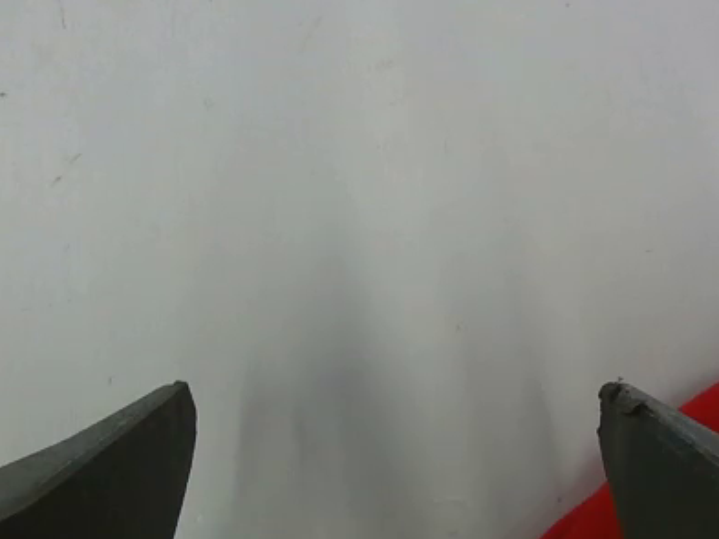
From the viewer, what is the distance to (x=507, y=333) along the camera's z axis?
0.628 feet

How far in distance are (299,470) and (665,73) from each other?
168 millimetres

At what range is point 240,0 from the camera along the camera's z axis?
229 mm

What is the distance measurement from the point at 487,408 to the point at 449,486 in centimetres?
2.3

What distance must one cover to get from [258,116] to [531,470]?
126 mm

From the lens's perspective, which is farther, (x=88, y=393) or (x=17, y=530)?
(x=88, y=393)

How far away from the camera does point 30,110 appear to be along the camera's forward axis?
0.21 m

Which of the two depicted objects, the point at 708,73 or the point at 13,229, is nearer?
the point at 13,229

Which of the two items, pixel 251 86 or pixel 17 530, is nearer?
pixel 17 530

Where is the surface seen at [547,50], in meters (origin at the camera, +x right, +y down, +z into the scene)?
(0.060, -0.070, 0.228)

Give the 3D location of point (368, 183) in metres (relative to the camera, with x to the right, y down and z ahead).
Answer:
(0.003, -0.024, 0.207)

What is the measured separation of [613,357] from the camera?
0.19 m

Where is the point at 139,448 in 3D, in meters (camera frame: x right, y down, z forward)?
(-0.036, 0.030, 0.119)

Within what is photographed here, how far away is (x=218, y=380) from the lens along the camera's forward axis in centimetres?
18.3

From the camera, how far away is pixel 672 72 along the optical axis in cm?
22.8

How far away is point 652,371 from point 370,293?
0.262 feet

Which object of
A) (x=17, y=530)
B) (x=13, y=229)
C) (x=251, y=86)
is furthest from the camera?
(x=251, y=86)

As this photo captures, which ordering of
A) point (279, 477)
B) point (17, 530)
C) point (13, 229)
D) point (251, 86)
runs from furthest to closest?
point (251, 86) → point (13, 229) → point (279, 477) → point (17, 530)

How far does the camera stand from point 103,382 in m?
0.18

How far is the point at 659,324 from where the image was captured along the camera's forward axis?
195 millimetres

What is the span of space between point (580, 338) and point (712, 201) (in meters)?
0.06

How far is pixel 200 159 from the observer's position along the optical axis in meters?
0.21

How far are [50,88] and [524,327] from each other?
151 millimetres
